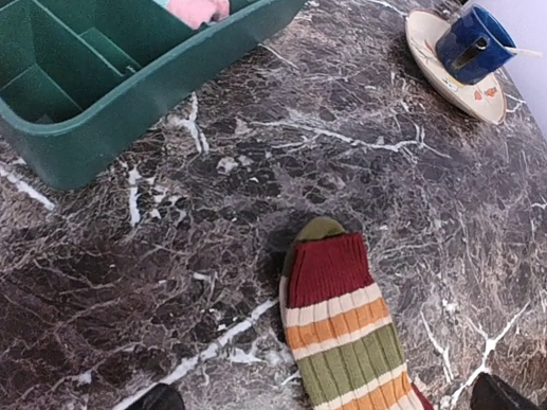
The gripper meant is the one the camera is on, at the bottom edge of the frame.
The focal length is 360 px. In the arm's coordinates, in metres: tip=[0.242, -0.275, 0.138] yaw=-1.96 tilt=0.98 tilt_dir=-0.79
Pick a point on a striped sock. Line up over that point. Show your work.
Striped sock: pixel (342, 337)
Going straight down, the gripper lands at: (217, 386)
Offset right in the picture ≈ 0.078 m
Offset up in the picture ≈ 0.034 m
Picture right, in the arm's axes = (cos(yaw), sin(yaw)) = (cos(-1.96), sin(-1.96)) = (-0.379, -0.925)
Picture up, in the arm's axes = (-sin(yaw), cos(yaw)) = (0.925, -0.379)
Move = offset right * picture right + offset up * picture up = 0.078 * (-0.379, -0.925) + 0.034 * (0.925, -0.379) = (0.002, -0.085) m
Goal = tip + move = (0.242, -0.275) + (0.002, -0.085) = (0.244, -0.360) m
Distance to move = sqrt(0.002^2 + (-0.085)^2) = 0.085 m
Lined up before the move (within 0.02 m)? 0.085 >= 0.02, so no
